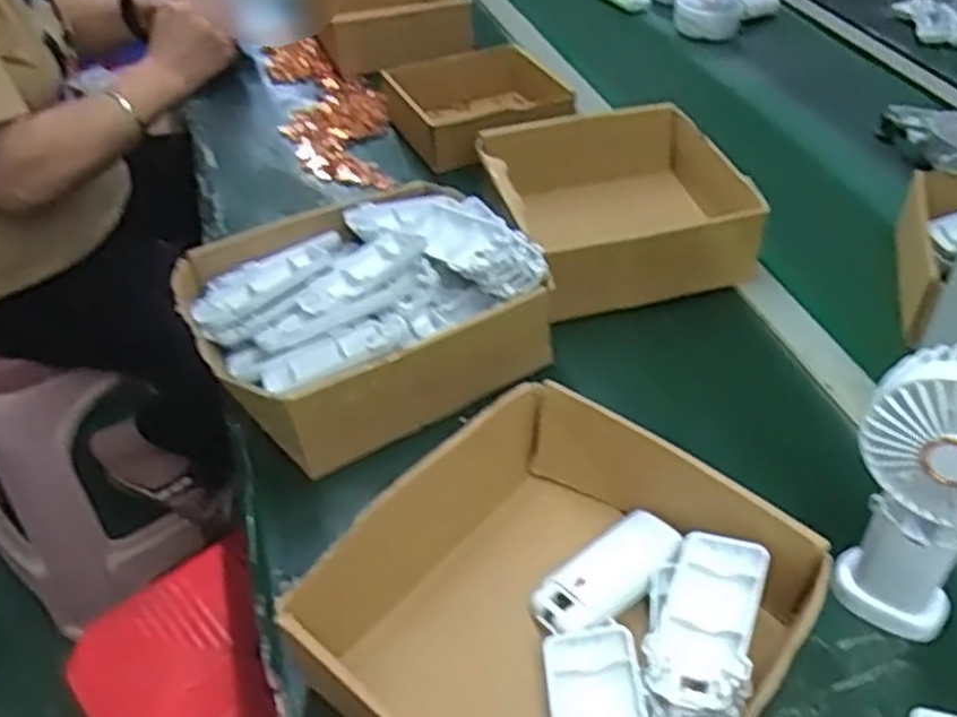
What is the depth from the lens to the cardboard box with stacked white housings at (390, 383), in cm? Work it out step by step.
Edge pixels: (261, 427), (549, 285)
Actual size across the line of sight ≈ 23.4 cm
Apparent size = √((549 − 261)² + (427 − 285)²) = 321 px
Focal length ≈ 830 px
Distance from the camera = focal length × actual size / apparent size = 830 × 23.4 / 321 = 60.5 cm
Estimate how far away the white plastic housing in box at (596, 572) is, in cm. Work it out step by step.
Edge pixels: (541, 628), (672, 526)
Actual size across the line of sight ≈ 9.4 cm
Apparent size = √((672 − 541)² + (628 − 526)²) = 166 px
Distance from the camera = focal length × actual size / apparent size = 830 × 9.4 / 166 = 47.0 cm
